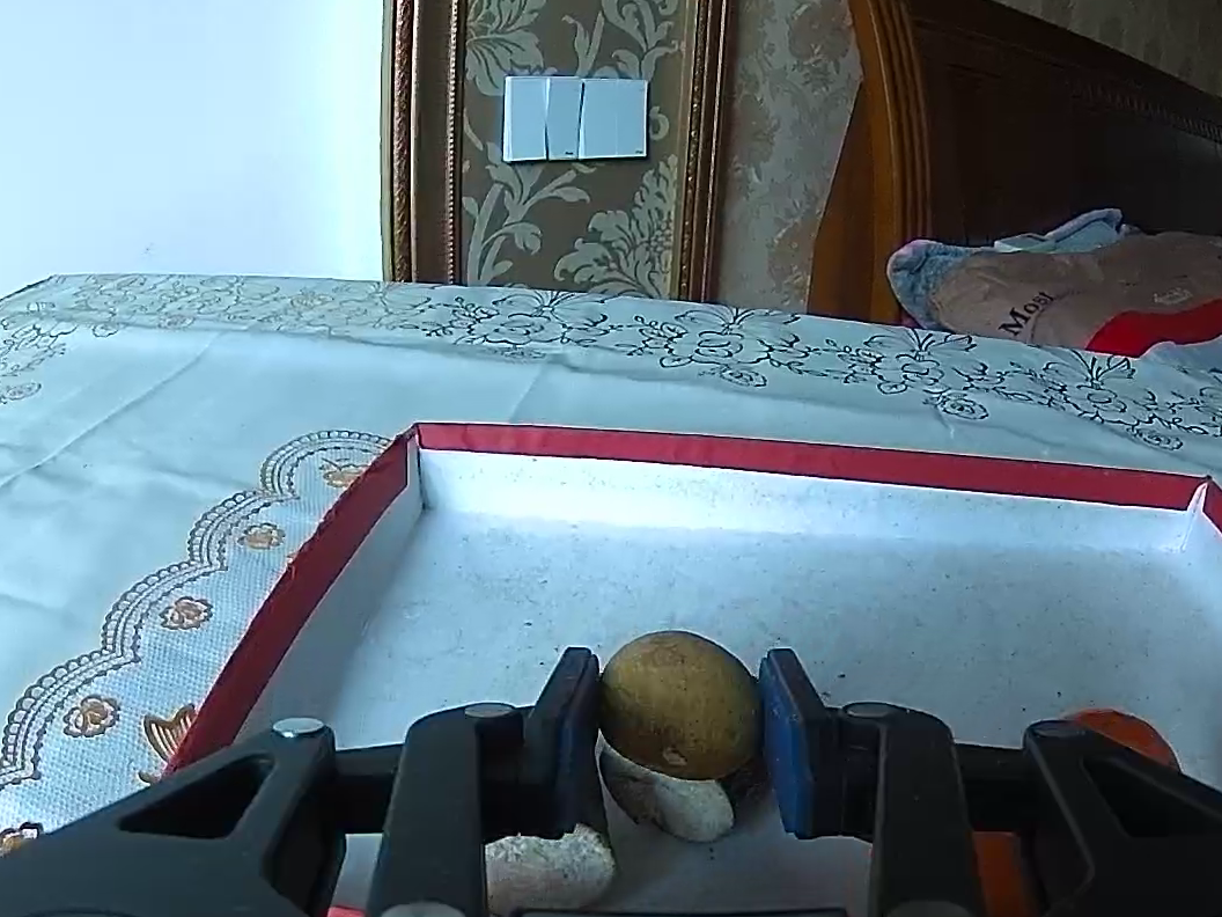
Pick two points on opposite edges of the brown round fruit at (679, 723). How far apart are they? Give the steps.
Actual size ≈ 2.5 cm
Edge pixels: (679, 631), (679, 777)
Size in pixels = 777 - 631 = 146 px
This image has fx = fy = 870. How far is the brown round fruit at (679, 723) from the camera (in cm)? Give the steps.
Depth = focal length · actual size / size in pixels = 870 · 2.5 / 146 = 14.9 cm
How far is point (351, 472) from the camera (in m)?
0.34
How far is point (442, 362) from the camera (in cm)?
43.7
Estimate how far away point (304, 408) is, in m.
0.38
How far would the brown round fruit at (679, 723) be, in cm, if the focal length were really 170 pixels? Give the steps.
Depth = focal length · actual size / size in pixels = 170 · 2.5 / 146 = 2.9 cm
